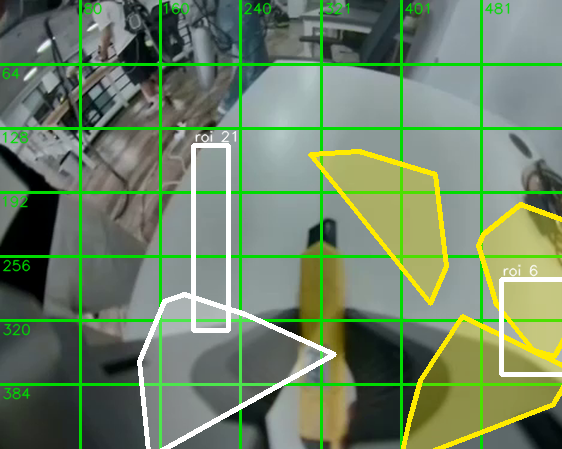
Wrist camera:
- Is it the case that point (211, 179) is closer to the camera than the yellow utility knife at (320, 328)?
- No
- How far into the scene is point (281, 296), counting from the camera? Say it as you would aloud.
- One hundred twenty-three millimetres
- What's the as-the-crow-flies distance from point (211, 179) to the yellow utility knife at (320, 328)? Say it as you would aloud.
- One hundred sixty-four millimetres
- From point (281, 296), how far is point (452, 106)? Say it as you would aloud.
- Three hundred ninety-eight millimetres
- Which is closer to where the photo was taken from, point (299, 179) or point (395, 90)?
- Point (299, 179)
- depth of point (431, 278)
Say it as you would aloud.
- One hundred six millimetres
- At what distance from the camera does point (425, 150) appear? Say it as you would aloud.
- One hundred fifty-seven millimetres
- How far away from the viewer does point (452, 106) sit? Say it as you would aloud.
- One hundred eighty-nine millimetres
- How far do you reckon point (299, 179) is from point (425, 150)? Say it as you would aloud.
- One hundred fifty-four millimetres
